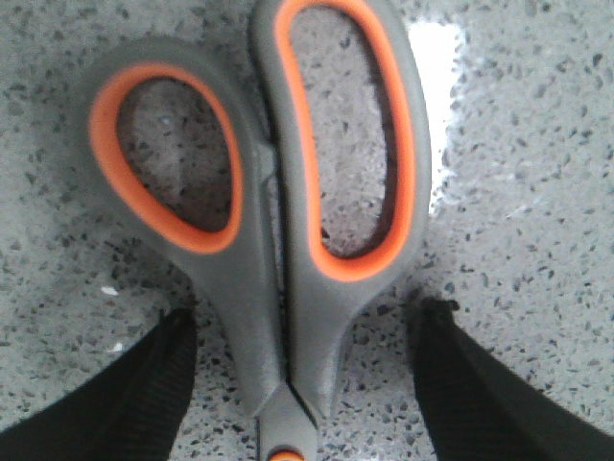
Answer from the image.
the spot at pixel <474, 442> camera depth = 83 mm
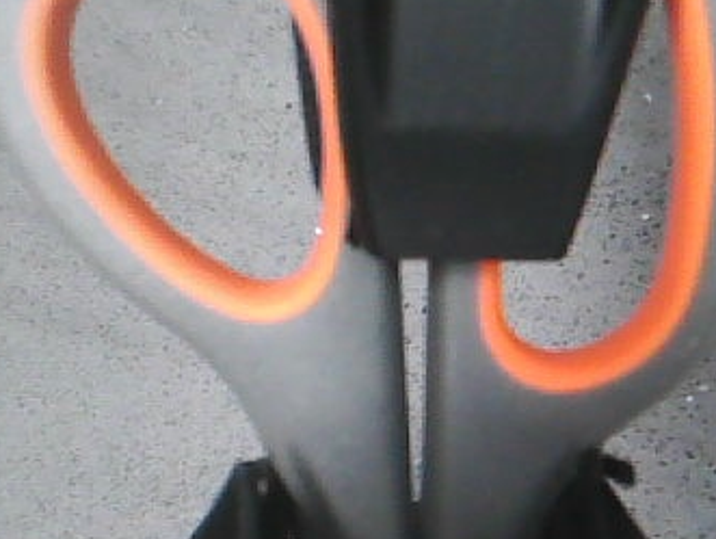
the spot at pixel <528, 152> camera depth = 87 mm
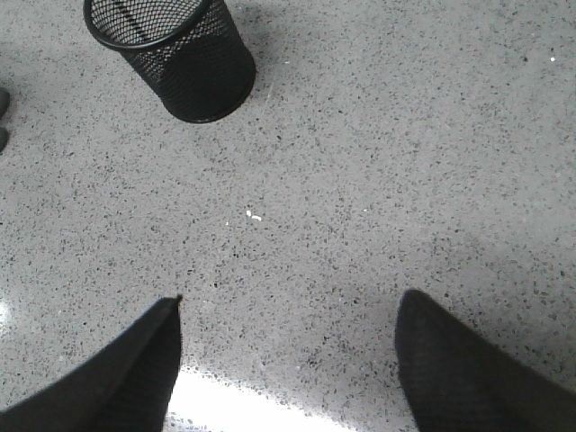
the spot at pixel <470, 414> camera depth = 75 mm
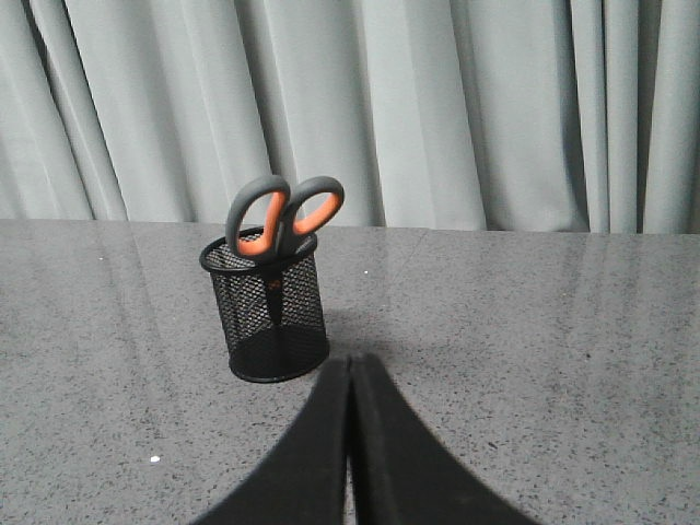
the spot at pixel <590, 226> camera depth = 641 mm
